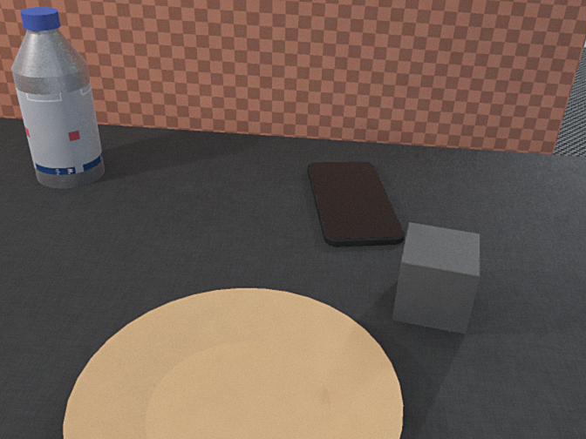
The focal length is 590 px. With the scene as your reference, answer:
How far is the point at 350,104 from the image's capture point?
84.4cm

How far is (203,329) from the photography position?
407mm

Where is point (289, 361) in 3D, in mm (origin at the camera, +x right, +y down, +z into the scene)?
(-2, 94, 390)

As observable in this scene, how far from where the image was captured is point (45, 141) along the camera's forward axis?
21.90 inches

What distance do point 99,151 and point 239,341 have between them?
11.33 inches

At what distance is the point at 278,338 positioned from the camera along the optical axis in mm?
405

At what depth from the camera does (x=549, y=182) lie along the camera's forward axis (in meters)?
0.621

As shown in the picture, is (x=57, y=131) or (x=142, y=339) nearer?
(x=142, y=339)

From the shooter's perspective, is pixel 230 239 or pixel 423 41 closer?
pixel 230 239

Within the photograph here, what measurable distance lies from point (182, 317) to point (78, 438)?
4.22 inches

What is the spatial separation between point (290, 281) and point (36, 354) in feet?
0.608

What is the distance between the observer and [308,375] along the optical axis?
380 mm

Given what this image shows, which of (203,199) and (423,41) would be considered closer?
(203,199)

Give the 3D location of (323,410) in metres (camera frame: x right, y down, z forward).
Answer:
(0.019, 0.116, 0.356)

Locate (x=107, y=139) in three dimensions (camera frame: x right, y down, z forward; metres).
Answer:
(-0.209, -0.090, 0.678)

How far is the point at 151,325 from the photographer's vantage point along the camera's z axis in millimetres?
401

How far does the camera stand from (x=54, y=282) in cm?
46.1

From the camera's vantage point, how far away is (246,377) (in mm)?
378

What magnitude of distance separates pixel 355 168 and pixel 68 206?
11.12 inches

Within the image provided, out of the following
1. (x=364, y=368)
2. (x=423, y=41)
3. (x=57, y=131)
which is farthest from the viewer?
(x=423, y=41)

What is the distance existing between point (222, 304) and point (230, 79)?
49.4 centimetres

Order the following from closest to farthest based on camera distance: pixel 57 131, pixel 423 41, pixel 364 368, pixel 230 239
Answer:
pixel 364 368, pixel 230 239, pixel 57 131, pixel 423 41

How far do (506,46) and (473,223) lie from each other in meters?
0.352
